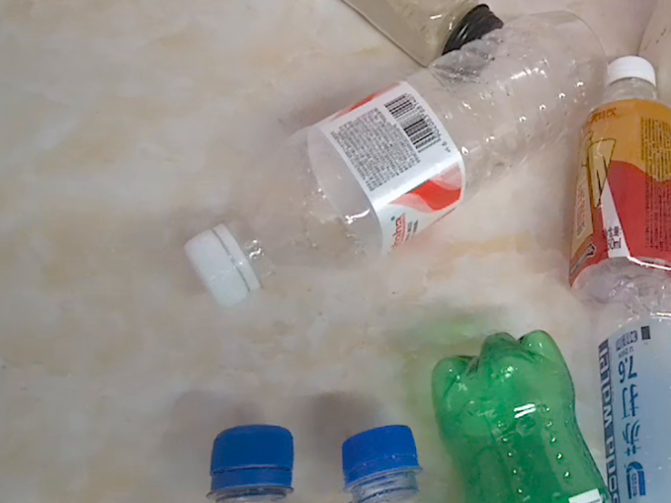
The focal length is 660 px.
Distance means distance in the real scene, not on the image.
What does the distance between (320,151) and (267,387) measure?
0.102 metres

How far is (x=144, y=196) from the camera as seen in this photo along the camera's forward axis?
35.8 centimetres

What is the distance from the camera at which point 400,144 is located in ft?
0.979

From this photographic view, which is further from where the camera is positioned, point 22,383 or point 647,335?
point 22,383

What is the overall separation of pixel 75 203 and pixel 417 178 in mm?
165

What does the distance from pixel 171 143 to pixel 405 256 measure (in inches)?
5.09

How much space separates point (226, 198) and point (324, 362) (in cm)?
9.3

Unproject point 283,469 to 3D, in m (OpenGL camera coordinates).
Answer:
(-0.017, -0.078, -0.270)

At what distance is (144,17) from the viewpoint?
402 mm

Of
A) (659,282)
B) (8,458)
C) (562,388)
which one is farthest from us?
(8,458)

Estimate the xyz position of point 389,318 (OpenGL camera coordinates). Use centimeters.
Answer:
(2.9, -3.1, -32.9)

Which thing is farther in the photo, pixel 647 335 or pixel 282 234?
pixel 282 234

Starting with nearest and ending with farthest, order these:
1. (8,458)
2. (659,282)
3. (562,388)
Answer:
(562,388) → (659,282) → (8,458)

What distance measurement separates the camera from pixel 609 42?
0.404 meters

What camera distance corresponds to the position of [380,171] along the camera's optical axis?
294 mm

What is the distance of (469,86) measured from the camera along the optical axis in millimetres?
314

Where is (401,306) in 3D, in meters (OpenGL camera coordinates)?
(0.035, -0.025, -0.331)

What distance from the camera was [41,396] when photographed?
32.0 cm

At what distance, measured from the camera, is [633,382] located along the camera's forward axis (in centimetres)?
26.4

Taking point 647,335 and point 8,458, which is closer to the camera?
point 647,335

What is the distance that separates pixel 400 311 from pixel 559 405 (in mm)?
99

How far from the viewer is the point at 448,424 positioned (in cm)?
27.2

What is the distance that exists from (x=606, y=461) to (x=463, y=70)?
18.6 cm
